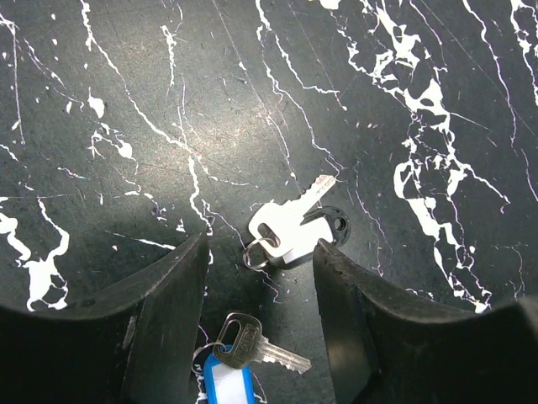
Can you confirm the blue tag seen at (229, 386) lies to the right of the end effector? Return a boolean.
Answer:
False
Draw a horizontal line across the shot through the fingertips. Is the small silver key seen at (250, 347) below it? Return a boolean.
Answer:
True.
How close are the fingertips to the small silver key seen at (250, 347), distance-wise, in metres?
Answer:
~0.050 m.
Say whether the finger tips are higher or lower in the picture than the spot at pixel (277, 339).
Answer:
Higher.
